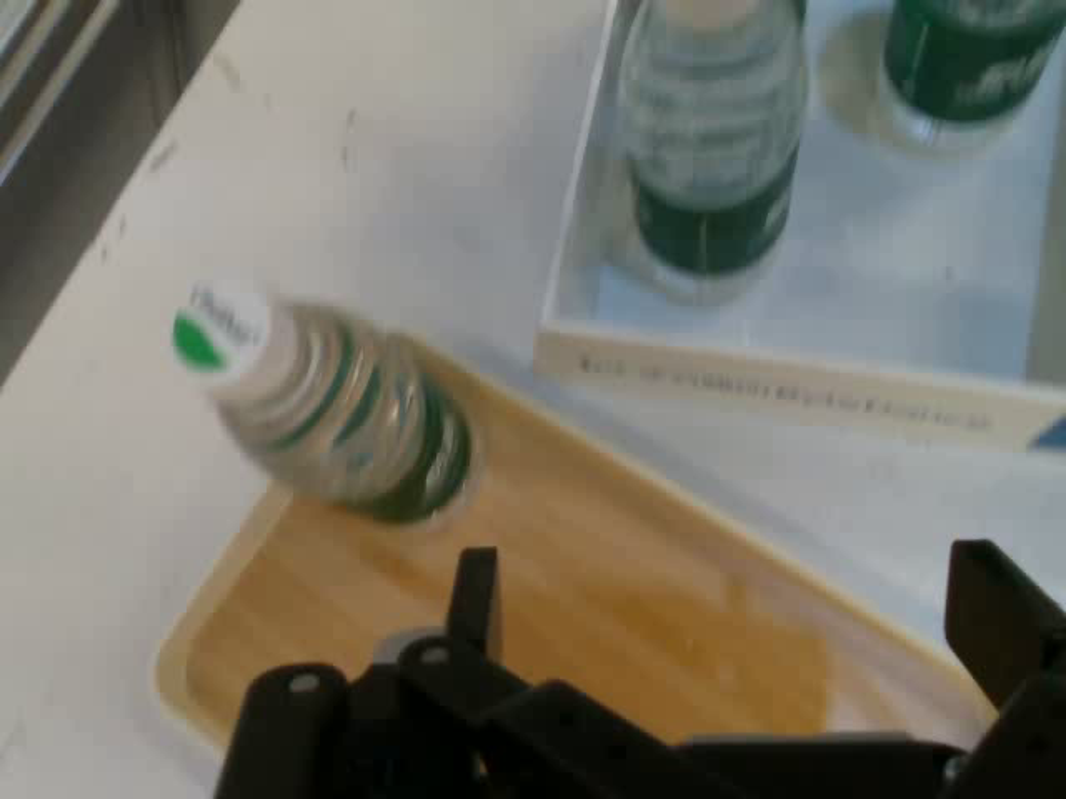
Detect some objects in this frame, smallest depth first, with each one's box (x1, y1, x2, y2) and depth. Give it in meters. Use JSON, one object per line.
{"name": "clear plastic water bottle", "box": [173, 283, 471, 521], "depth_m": 0.292}
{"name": "clear plastic water bottle", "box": [620, 0, 808, 303], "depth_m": 0.303}
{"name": "clear plastic water bottle", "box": [879, 0, 1066, 151], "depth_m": 0.363}
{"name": "wooden tray", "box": [157, 348, 991, 746], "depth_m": 0.411}
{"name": "white cardboard box", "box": [536, 0, 1066, 449], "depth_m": 0.416}

